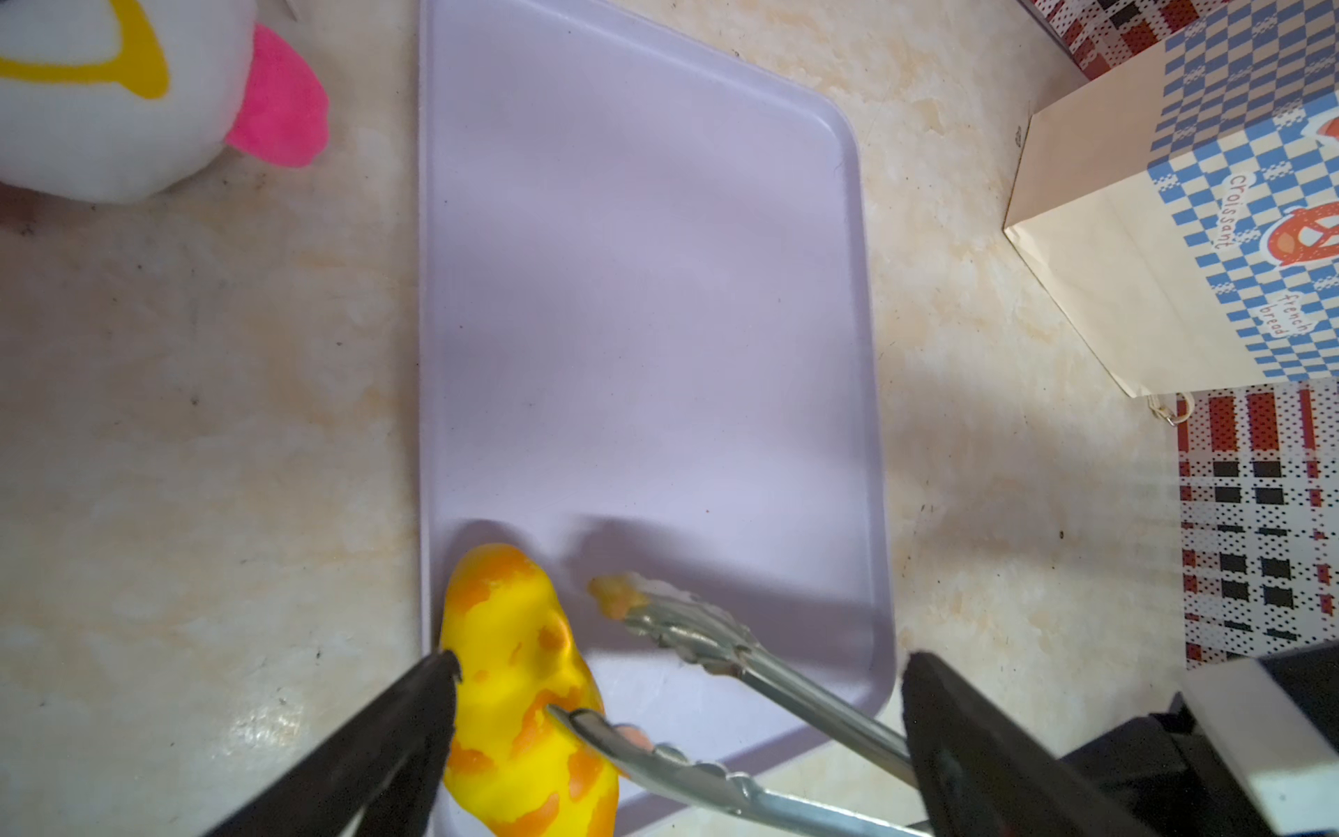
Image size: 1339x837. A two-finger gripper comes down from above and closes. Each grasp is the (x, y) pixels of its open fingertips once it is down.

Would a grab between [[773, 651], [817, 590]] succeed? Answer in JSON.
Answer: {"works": false, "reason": "finger_hits_object"}

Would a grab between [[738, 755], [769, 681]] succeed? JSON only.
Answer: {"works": false, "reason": "finger_hits_object"}

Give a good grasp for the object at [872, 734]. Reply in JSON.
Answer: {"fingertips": [[725, 704], [757, 612]]}

